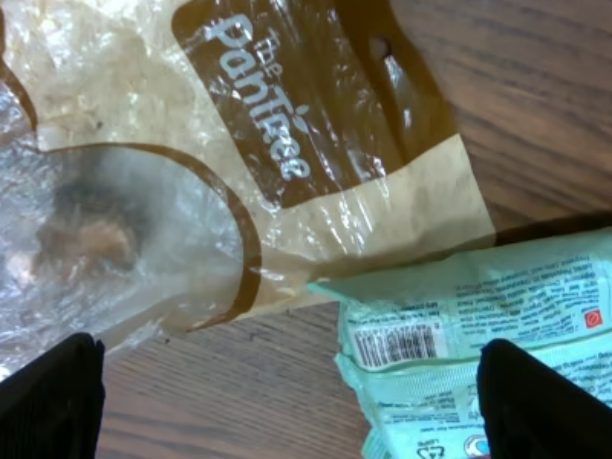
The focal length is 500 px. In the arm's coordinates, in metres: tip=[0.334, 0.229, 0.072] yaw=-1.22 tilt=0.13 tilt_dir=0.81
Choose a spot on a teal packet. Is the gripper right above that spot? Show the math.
Teal packet: pixel (608, 299)
Going straight down, the gripper lands at: (316, 223)
Gap right in the image: about 0.084 m
Gap up in the image: about -0.014 m
Image right, in the arm's axes = (cos(yaw), sin(yaw)) = (cos(-1.22), sin(-1.22)) = (0.344, -0.939)
Image up, in the arm's axes = (-sin(yaw), cos(yaw)) = (0.939, 0.344)
Move = gap right * image right + gap up * image up = 0.084 * (0.344, -0.939) + (-0.014) * (0.939, 0.344) = (0.016, -0.084) m
Target = tip + move = (0.334, 0.229) + (0.016, -0.084) = (0.350, 0.145) m
Length of the move = sqrt(0.016^2 + (-0.084)^2) = 0.086 m
Lined up (within 0.02 m)? 0.086 >= 0.02, so no
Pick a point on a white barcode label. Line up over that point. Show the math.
White barcode label: pixel (387, 345)
Going straight down, the gripper lands at: (316, 223)
Gap right in the image: about 0.024 m
Gap up in the image: about -0.034 m
Image right, in the arm's axes = (cos(yaw), sin(yaw)) = (cos(-1.22), sin(-1.22)) = (0.344, -0.939)
Image up, in the arm's axes = (-sin(yaw), cos(yaw)) = (0.939, 0.344)
Move = gap right * image right + gap up * image up = 0.024 * (0.344, -0.939) + (-0.034) * (0.939, 0.344) = (-0.024, -0.034) m
Target = tip + move = (0.334, 0.229) + (-0.024, -0.034) = (0.310, 0.195) m
Length of the move = sqrt((-0.024)^2 + (-0.034)^2) = 0.042 m
Lined up before the move (within 0.02 m)? 0.042 >= 0.02, so no
